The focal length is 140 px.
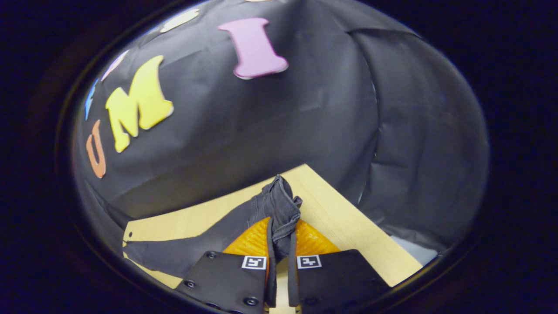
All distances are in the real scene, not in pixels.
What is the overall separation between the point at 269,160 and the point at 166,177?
1.211ft

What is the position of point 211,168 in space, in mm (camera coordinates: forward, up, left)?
(403, -29, 215)

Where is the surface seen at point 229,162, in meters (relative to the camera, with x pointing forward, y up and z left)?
(0.416, -0.006, 0.159)

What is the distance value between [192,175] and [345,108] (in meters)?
0.597

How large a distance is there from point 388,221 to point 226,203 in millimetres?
996

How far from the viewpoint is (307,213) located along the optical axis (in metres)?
0.310

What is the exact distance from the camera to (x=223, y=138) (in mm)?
380

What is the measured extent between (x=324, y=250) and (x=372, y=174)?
0.747 meters

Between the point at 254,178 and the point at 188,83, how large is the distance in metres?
0.416

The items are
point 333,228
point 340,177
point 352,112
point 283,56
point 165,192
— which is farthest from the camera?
point 340,177

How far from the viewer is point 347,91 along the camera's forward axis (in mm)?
414

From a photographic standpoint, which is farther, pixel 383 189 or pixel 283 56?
pixel 383 189

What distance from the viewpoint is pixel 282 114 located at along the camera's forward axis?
406 millimetres

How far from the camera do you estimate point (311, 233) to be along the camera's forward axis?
0.096 metres

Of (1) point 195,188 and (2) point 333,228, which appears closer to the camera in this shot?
(2) point 333,228

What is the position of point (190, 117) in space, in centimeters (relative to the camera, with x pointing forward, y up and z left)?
(32.3, 13.9, 25.5)

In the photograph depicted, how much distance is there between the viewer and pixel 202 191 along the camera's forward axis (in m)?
0.425

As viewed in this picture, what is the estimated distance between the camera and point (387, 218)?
25.67 inches

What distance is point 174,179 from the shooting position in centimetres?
37.0

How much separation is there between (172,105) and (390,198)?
1.101 metres

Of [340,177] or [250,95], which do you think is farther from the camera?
[340,177]

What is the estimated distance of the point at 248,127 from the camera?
0.391m

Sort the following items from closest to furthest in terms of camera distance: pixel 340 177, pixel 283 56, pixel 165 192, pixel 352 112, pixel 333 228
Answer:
pixel 333 228
pixel 283 56
pixel 165 192
pixel 352 112
pixel 340 177
